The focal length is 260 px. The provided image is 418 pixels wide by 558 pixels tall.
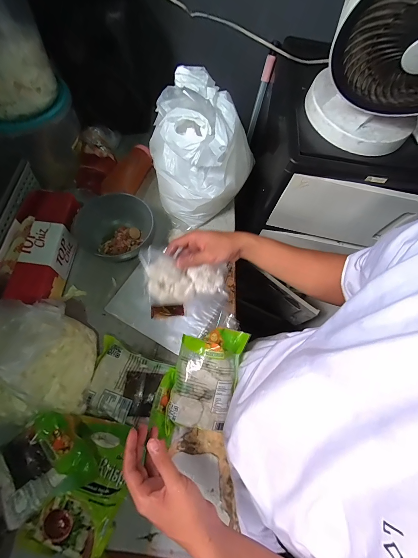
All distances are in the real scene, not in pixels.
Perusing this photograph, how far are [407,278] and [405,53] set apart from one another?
1.070ft

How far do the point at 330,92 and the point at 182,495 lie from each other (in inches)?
26.73

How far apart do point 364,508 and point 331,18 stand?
106.9 centimetres

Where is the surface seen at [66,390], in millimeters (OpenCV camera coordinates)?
(-239, 186, 437)

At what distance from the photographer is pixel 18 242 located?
0.514 m

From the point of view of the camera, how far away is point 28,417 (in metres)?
0.426

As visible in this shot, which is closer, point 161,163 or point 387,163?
point 387,163

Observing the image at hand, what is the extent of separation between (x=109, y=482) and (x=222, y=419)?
0.201 m

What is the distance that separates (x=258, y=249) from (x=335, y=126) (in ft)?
0.903

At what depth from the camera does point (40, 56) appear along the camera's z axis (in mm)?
484

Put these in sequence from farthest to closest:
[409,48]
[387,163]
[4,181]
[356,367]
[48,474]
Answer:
[4,181], [387,163], [48,474], [409,48], [356,367]

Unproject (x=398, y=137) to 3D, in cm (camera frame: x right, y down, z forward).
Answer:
(34.9, -26.2, 47.8)

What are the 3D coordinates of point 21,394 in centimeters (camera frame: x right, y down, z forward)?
(-28.3, 17.4, 39.4)

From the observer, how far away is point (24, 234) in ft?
1.699

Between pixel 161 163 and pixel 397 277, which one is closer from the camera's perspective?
pixel 397 277

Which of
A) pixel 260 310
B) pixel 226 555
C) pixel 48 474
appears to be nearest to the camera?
pixel 226 555

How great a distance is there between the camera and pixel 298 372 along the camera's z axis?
0.934ft

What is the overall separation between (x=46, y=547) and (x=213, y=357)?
1.192ft

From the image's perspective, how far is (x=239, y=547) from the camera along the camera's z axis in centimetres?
29.6

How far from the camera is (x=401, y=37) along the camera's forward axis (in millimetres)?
331

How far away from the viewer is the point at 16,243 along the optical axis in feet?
1.681

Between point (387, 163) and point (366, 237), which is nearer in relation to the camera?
point (387, 163)

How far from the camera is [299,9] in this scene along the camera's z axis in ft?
2.290
